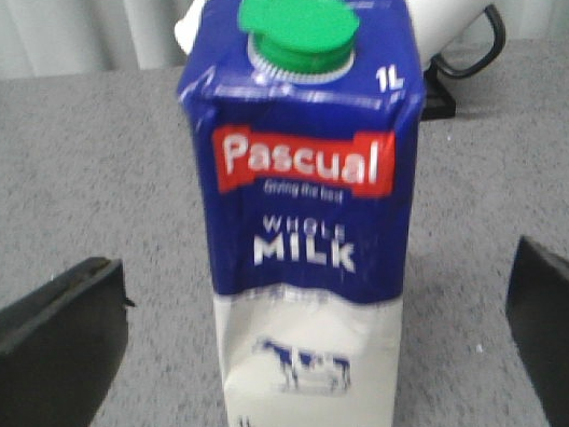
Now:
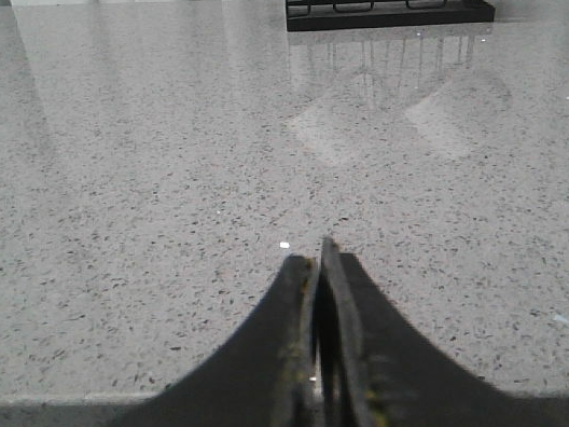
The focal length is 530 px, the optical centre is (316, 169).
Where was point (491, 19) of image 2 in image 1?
[453, 115]
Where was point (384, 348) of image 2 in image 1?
on the gripper
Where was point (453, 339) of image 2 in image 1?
out of view
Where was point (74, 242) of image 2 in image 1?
out of view
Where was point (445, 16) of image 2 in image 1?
hidden
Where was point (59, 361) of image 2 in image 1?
out of view
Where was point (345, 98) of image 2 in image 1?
hidden
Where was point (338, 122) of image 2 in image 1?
hidden
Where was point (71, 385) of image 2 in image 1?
out of view
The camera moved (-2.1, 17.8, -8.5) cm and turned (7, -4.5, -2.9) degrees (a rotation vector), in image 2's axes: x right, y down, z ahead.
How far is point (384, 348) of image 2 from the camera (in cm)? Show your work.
Match in image 1: it moves with the camera, so can't triangulate
Depth by eye ≈ 7.3 cm
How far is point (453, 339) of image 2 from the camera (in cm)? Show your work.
Match in image 1: out of view, so can't triangulate
Depth by eye ≈ 18.8 cm
